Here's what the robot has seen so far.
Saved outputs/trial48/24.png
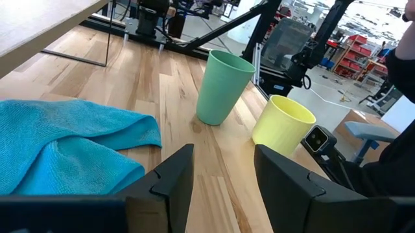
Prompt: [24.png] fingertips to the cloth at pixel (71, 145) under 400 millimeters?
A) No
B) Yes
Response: B) Yes

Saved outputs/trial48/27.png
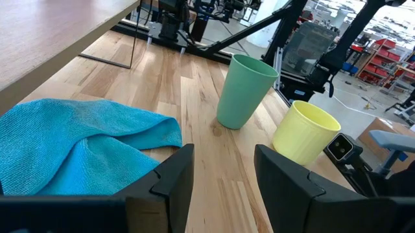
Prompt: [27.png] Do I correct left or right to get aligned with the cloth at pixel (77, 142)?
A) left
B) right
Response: A) left

